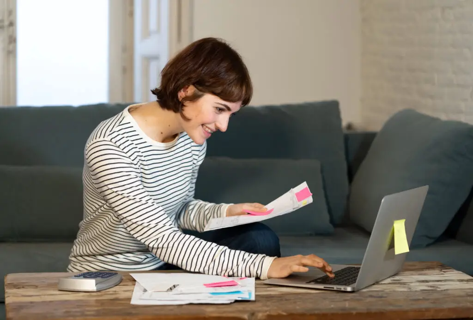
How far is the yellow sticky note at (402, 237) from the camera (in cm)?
291.4
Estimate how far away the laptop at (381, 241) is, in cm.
288.6
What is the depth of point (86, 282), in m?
2.791
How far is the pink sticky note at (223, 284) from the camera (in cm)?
283.7
